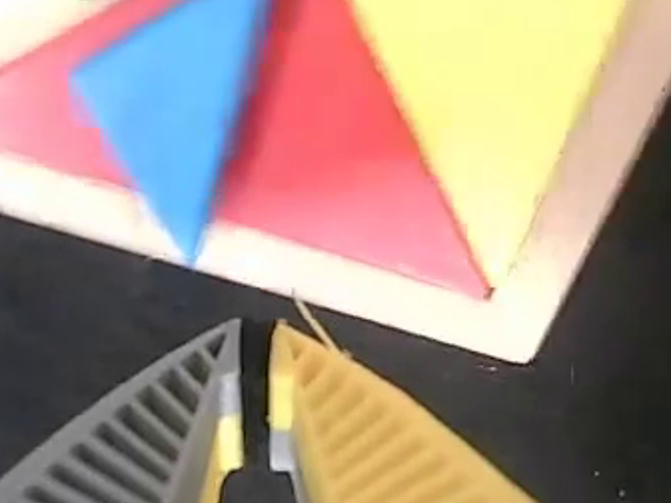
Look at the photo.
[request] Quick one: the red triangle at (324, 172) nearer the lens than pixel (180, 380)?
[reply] No.
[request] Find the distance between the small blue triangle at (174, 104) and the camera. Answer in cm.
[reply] 12.8 centimeters.
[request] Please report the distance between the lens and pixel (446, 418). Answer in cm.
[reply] 17.1 centimeters or so.
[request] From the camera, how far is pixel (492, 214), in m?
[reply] The camera is 0.143 meters from pixel (492, 214).
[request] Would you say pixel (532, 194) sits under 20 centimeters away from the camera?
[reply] Yes.
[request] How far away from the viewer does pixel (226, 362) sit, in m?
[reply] About 0.120 meters from the camera.
